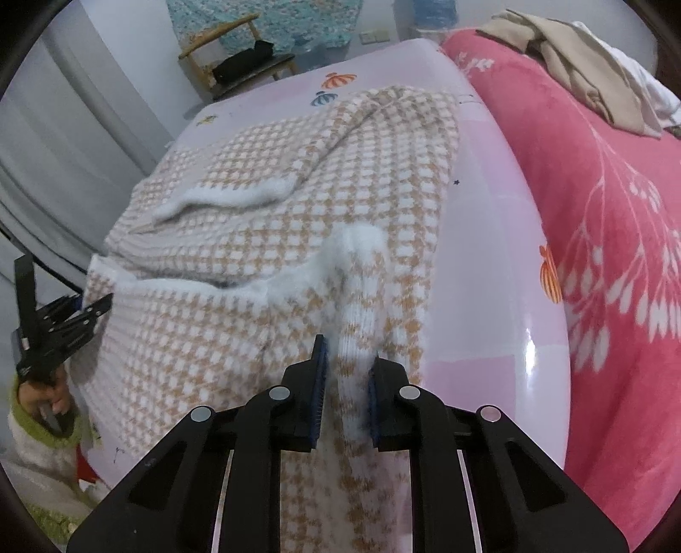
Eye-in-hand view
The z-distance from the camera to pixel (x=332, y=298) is 11.5 centimeters.
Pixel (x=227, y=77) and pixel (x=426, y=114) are 113.6 centimeters apart.
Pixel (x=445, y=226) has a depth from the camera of 14.1 centimeters.
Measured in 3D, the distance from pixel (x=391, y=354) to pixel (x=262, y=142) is 20.0 centimeters.
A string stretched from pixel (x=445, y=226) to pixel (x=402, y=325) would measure 6.7 centimeters.
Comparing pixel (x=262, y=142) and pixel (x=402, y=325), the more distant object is pixel (x=262, y=142).
